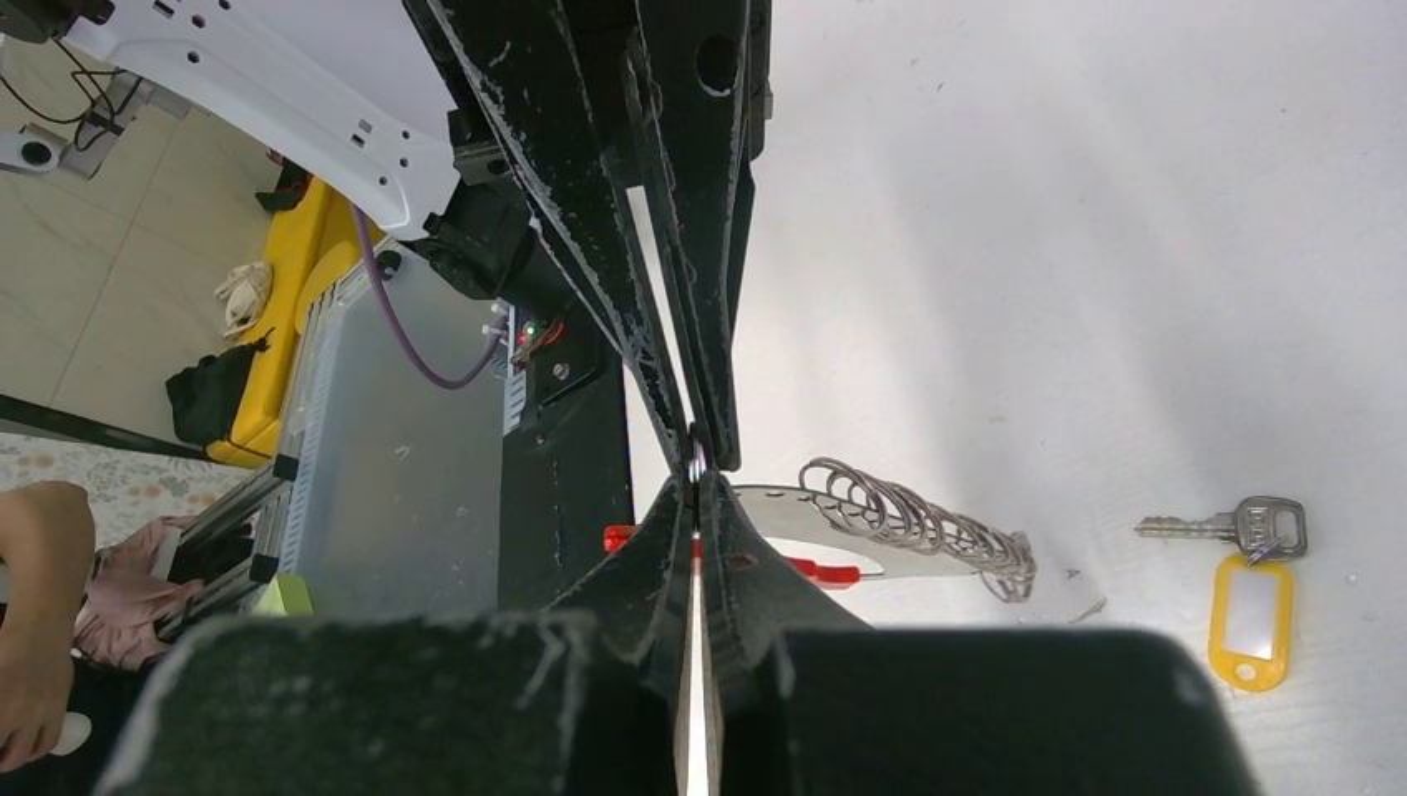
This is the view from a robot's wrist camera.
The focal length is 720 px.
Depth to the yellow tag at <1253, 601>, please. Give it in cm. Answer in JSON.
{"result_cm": 25.5}
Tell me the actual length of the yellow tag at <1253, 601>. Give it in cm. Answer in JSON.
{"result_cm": 4.4}
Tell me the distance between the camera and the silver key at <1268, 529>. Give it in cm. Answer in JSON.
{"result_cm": 26.0}
